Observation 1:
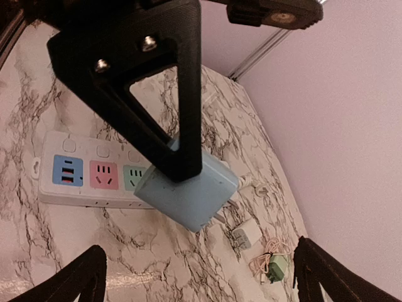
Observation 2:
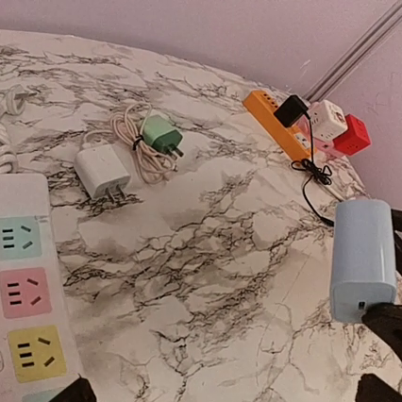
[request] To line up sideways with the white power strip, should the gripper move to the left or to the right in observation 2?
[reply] Left
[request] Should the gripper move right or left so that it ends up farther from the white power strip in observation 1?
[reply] Right
